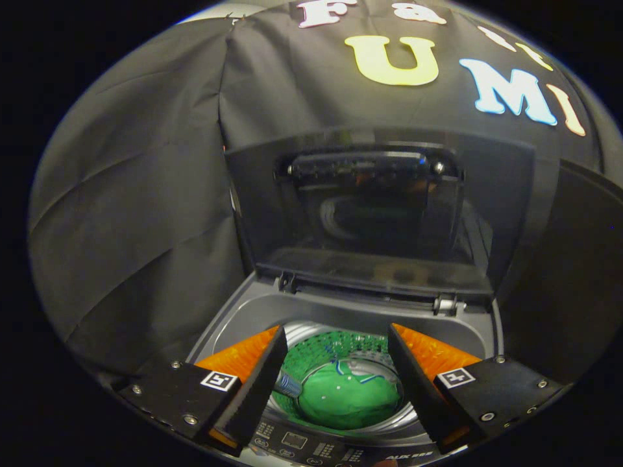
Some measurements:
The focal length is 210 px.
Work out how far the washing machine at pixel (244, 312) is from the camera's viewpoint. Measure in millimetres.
302 mm
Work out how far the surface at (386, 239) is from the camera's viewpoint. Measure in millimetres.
243 mm
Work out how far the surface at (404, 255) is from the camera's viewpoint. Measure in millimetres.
244 mm
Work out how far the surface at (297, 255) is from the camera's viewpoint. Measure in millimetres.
314 mm
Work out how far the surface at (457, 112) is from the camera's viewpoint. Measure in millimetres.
461 mm
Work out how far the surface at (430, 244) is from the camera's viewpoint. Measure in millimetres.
221 mm
